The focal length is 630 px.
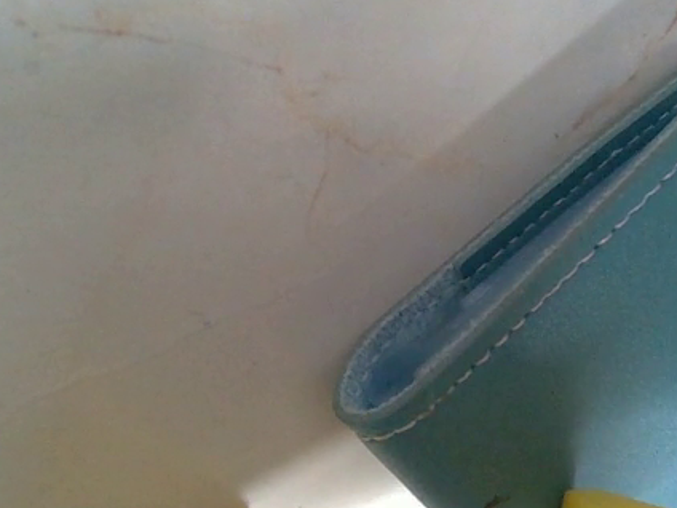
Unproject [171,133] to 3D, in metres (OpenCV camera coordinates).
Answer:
(-0.018, -0.013, 0.070)

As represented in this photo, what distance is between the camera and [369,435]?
7.4 cm

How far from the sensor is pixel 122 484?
0.080 metres

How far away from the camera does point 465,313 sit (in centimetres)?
8.0

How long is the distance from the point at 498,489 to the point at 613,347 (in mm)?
25

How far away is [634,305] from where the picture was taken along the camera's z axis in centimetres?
8.1

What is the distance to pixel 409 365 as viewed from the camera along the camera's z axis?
0.259 feet

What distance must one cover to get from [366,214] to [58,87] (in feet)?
0.123

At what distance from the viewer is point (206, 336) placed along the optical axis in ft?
0.258

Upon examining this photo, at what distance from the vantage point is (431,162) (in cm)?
8.3

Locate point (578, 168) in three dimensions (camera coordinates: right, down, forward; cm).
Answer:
(3.5, -1.2, 8.9)

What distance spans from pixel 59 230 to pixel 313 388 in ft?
0.124

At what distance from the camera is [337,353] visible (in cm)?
8.6

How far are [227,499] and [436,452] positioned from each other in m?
0.031

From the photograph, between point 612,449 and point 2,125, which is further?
point 612,449

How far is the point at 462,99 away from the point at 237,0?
31mm

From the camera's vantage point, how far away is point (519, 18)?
82 millimetres

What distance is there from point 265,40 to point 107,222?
2.6 centimetres

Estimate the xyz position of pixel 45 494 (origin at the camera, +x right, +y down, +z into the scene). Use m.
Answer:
(-0.035, 0.029, 0.077)

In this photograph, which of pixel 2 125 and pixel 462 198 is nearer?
pixel 2 125
